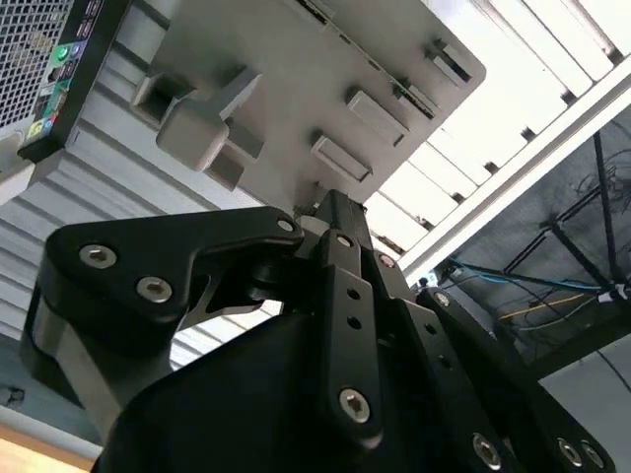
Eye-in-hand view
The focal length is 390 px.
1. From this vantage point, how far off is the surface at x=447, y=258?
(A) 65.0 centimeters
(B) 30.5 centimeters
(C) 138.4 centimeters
(C)
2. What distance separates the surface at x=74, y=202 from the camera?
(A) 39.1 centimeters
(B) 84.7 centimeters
(A)
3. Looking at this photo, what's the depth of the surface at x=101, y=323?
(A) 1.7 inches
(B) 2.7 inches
(B)
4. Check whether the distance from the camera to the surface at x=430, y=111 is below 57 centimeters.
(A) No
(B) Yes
(B)
